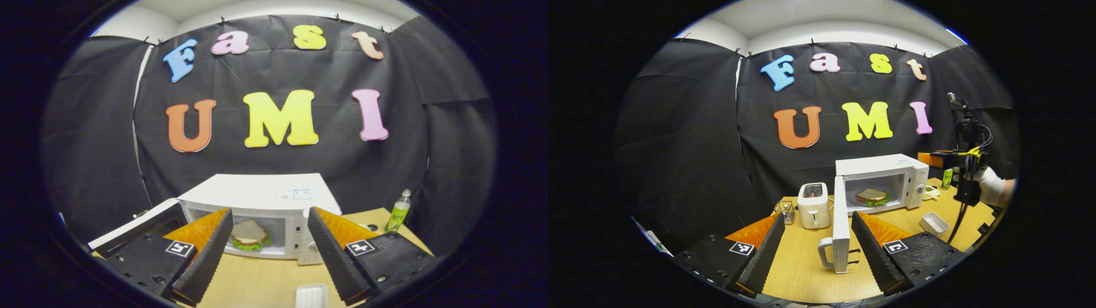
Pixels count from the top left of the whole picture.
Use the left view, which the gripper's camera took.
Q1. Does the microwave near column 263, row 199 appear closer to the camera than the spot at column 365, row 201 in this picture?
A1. yes

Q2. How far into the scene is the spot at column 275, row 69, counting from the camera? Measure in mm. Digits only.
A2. 684

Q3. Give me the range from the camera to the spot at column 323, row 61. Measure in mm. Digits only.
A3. 652

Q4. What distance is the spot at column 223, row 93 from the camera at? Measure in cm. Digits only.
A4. 70.0

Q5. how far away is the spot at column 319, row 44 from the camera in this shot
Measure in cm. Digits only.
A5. 62.7

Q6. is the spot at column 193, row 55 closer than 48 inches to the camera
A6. yes

